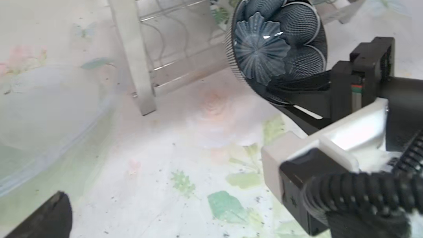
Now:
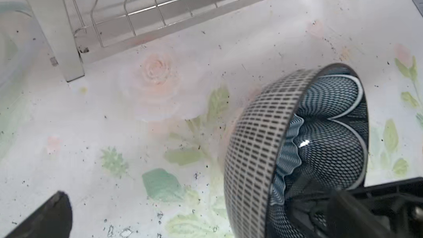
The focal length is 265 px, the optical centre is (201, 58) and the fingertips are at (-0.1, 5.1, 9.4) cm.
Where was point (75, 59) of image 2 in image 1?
[150, 93]
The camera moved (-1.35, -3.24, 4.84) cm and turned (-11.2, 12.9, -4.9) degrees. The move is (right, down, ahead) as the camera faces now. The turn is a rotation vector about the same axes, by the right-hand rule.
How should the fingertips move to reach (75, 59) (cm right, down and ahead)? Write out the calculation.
In image 1: (150, 93)
Lens distortion: small, but non-square pixels can throw off triangulation
Estimated depth ≈ 26.5 cm
Right of the camera = (x - centre x) * depth / focal length = (75 - 201) * 26.5 / 265 = -12.6 cm
Down from the camera = (y - centre y) * depth / focal length = (59 - 58) * 26.5 / 265 = 0.1 cm
Offset = (right, down, depth) - fingertips = (-12.6, 0.1, 26.5) - (-0.1, 5.1, 9.4) = (-12.5, -5.0, 17.1) cm
If I closed now, would that point be between the fingertips? no
